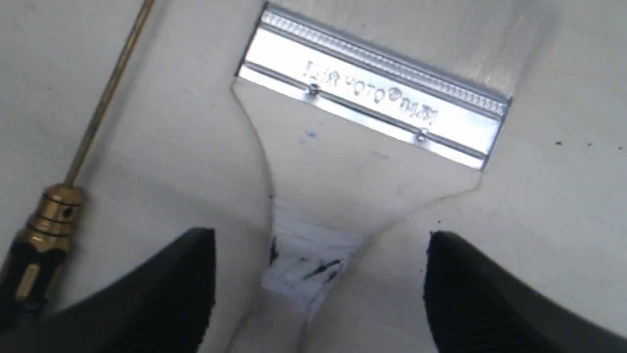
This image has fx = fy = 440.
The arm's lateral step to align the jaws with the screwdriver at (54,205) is 9 cm left.
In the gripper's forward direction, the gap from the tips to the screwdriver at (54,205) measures 3 cm.
